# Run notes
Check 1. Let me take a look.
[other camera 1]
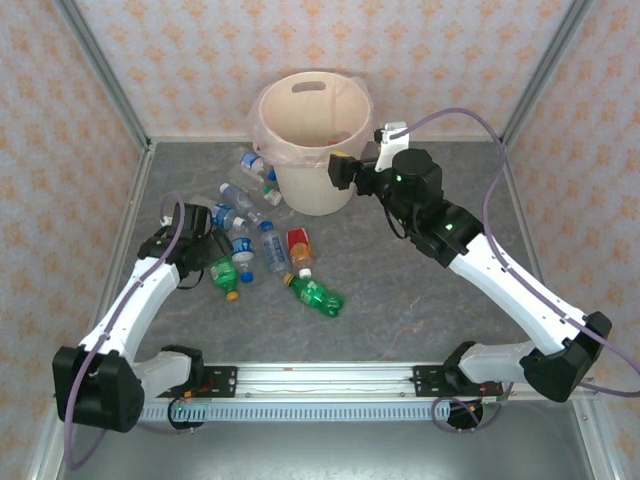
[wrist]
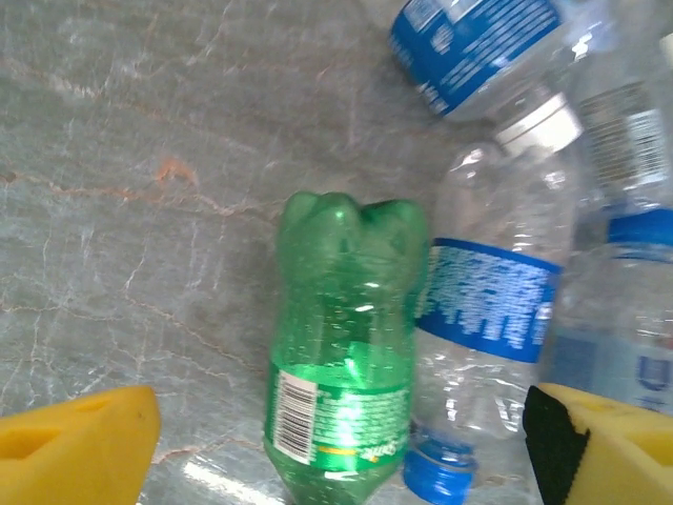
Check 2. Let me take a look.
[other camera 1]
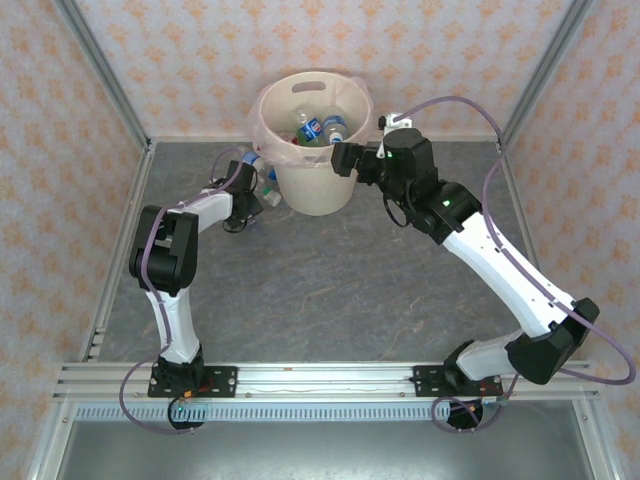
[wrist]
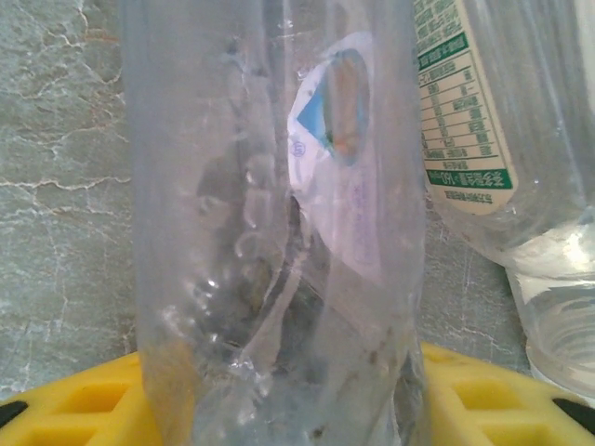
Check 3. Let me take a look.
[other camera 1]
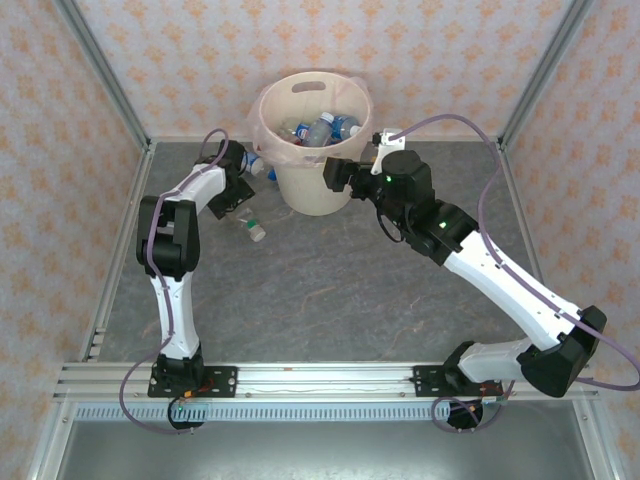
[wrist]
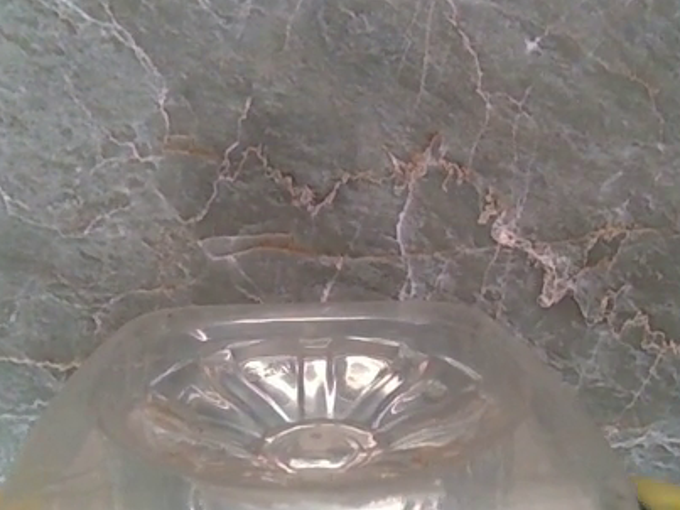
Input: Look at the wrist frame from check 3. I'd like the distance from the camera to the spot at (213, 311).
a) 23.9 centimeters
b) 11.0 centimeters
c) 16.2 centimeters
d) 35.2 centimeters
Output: b)
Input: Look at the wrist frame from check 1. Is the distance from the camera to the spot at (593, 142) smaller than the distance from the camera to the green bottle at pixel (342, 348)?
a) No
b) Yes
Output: a)
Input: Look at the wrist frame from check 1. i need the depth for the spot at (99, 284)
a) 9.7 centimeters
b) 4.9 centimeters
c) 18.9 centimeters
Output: c)
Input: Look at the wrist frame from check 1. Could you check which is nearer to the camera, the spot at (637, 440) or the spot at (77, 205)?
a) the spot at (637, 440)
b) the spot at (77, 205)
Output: a)
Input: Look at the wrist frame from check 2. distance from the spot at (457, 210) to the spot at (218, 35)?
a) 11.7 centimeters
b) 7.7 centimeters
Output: b)
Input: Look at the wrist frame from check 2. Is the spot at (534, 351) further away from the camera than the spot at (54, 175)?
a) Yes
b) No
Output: a)
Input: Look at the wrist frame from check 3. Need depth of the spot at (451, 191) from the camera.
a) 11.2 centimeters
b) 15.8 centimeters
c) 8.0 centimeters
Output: a)
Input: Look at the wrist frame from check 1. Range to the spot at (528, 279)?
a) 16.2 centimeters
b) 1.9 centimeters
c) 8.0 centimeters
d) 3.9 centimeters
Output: a)
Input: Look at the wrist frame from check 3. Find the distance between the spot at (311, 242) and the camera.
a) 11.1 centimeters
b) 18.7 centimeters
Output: a)
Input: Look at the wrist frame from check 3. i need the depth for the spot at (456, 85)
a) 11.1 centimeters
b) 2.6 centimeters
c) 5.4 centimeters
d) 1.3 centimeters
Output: a)
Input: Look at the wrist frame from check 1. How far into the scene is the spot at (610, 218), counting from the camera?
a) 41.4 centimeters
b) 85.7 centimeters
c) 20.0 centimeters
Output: c)
